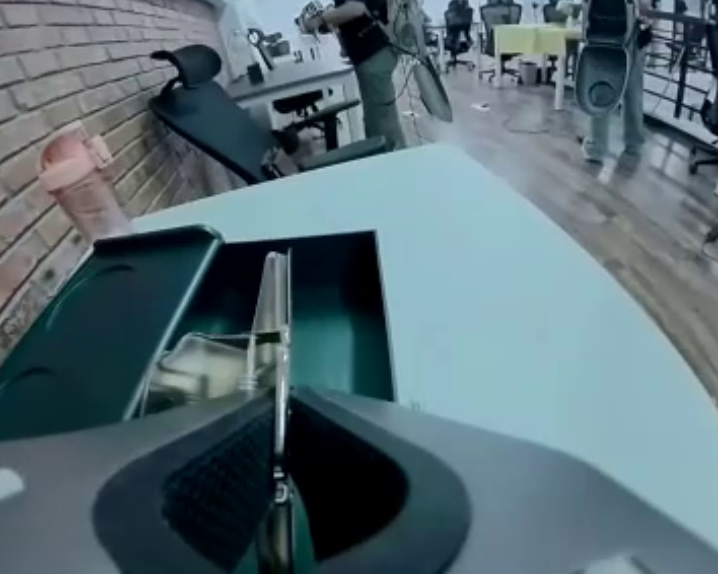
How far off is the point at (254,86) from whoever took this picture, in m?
1.496 metres
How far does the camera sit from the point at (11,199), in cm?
28.7 centimetres
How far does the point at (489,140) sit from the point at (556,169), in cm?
60.9 centimetres
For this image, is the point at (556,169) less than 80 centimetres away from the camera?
nope
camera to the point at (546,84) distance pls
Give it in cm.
324.4 centimetres
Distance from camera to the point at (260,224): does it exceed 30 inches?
nope
